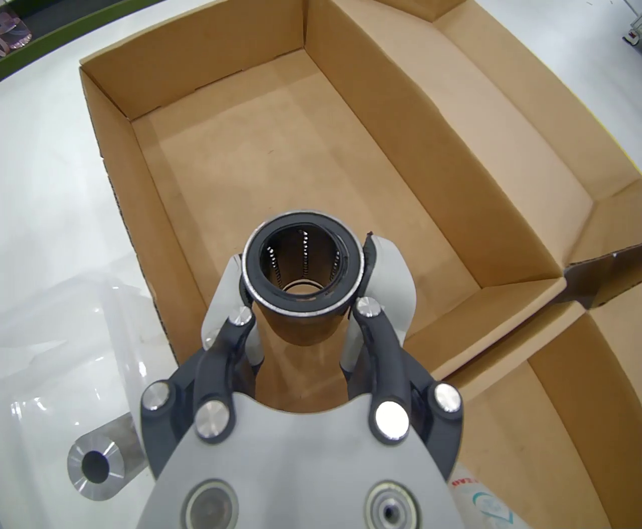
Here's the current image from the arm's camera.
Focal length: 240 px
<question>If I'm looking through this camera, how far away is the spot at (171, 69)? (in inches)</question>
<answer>approximately 8.4 in</answer>
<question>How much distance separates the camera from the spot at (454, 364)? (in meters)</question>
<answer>approximately 0.115 m</answer>
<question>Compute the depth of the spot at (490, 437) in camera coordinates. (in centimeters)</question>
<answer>approximately 15.9 cm</answer>
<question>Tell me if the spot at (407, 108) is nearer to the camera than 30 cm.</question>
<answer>yes</answer>
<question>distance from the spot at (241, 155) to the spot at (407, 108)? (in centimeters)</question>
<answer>approximately 14.6 cm</answer>
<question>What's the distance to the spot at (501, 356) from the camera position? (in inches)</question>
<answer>approximately 4.6 in</answer>
